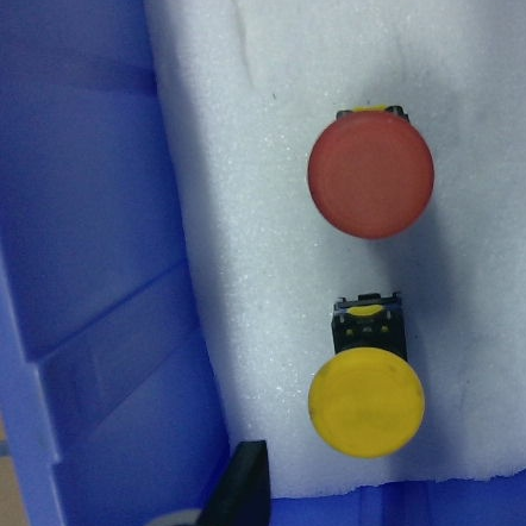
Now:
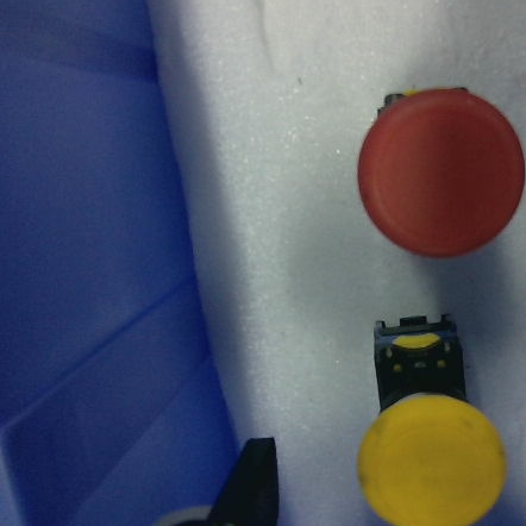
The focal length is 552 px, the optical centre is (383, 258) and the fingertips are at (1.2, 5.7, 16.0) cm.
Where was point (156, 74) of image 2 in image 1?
[155, 90]
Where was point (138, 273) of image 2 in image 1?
[140, 254]
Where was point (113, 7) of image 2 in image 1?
[121, 38]
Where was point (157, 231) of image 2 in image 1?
[155, 220]
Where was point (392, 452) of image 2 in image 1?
[333, 391]
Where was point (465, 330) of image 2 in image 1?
[414, 306]
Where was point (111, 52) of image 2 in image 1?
[119, 74]
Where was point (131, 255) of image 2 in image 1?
[134, 239]
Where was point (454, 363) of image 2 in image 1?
[395, 328]
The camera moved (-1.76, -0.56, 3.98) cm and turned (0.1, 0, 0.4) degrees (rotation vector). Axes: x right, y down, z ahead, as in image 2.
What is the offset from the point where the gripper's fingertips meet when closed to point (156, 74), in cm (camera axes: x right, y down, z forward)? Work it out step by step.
In image 1: (155, 90)
Lens distortion: small
Without the rotation = (155, 90) rotated by (-0.1, 0, -0.4) degrees = (154, 93)
Disparity in y = 93 - 74 = 19 px
Pixels from centre = 93 - 258 = -165 px
Depth = (focal length × move down - pixels from centre × move ahead) / disparity = (552 × (-0.56) - (-165) × 3.98) / 19 = (-309.12 - (-656.7)) / 19 = 347.58 / 19 = 18.3 cm
Right of the camera = (x - centre x) × depth / focal length = (156 - 383) × 18.3 / 552 = -7.5 cm
Down from the camera = (y - centre y) × depth / focal length = (74 - 258) × 18.3 / 552 = -6.1 cm
From the fingertips = (right, down, depth) - fingertips = (-7.5, -6.1, 18.3) - (1.2, 5.7, 16.0) = (-8.7, -11.8, 2.3) cm
Between the fingers? no
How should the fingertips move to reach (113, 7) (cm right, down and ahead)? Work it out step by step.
In image 1: (121, 38)
Lens distortion: small
Without the rotation = (121, 38) rotated by (-0.1, 0, -0.4) degrees = (120, 41)
Disparity in y = 41 - 7 = 34 px
Pixels from centre = 41 - 258 = -217 px
Depth = (focal length × move down - pixels from centre × move ahead) / disparity = (552 × (-0.56) - (-217) × 3.98) / 34 = (-309.12 - (-863.66)) / 34 = 554.54 / 34 = 16.3 cm
Right of the camera = (x - centre x) × depth / focal length = (113 - 383) × 16.3 / 552 = -8.0 cm
Down from the camera = (y - centre y) × depth / focal length = (7 - 258) × 16.3 / 552 = -7.4 cm
From the fingertips = (right, down, depth) - fingertips = (-8.0, -7.4, 16.3) - (1.2, 5.7, 16.0) = (-9.2, -13.1, 0.3) cm
Between the fingers? no
